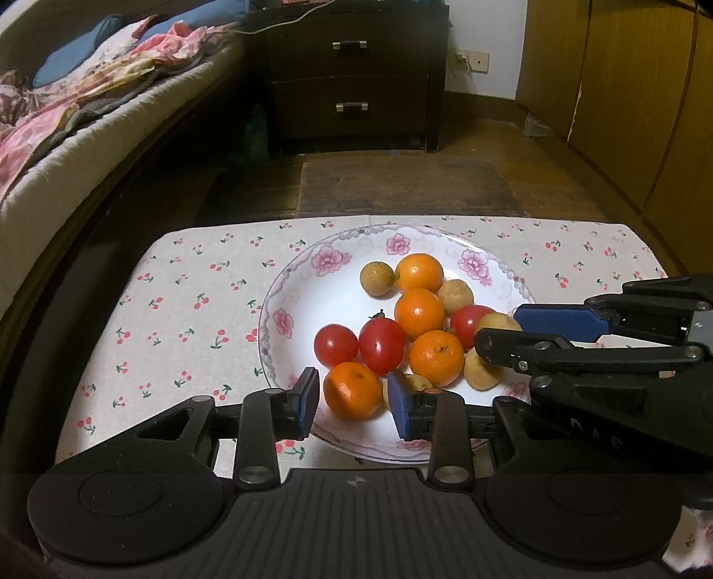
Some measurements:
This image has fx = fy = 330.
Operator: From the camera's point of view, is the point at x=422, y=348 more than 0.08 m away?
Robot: Yes
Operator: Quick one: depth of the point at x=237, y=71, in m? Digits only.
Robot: 0.631
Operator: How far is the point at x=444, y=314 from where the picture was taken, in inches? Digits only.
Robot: 8.0
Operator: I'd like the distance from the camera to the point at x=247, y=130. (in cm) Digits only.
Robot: 75.7
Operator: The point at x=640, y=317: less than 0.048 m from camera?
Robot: No
